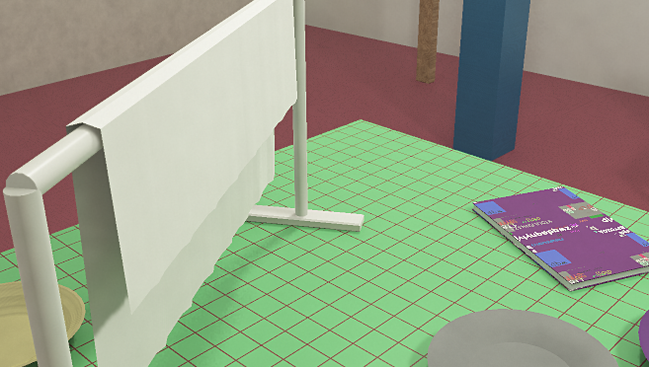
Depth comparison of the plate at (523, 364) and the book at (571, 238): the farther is the book.
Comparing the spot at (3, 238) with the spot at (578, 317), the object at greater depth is the spot at (3, 238).
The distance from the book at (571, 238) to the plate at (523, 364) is 26.0 cm.
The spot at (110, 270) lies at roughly 49.0 cm from the camera.
